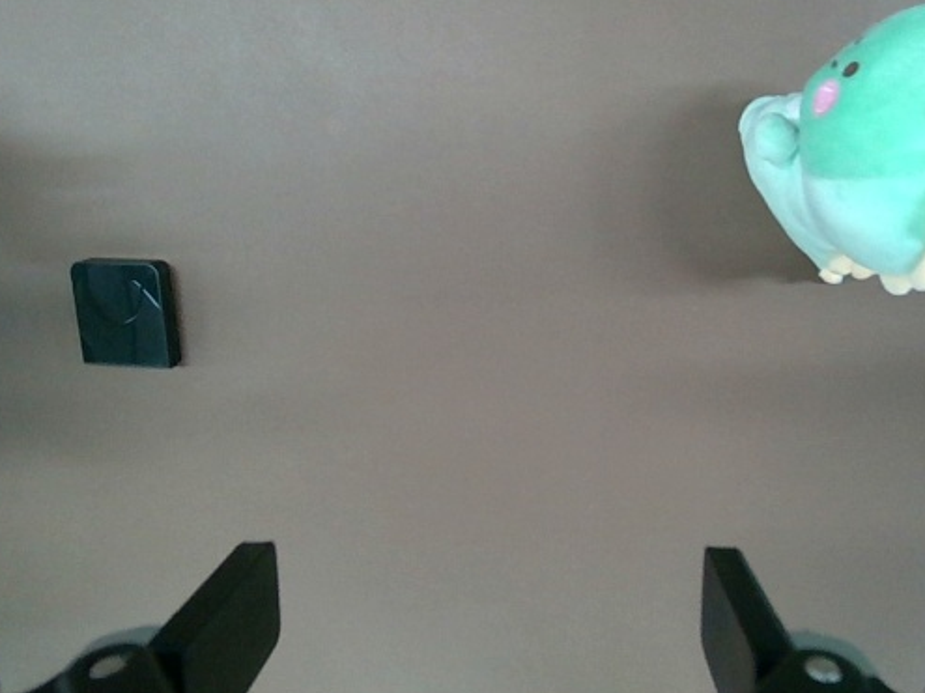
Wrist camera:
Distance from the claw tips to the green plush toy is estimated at 26.1 centimeters.
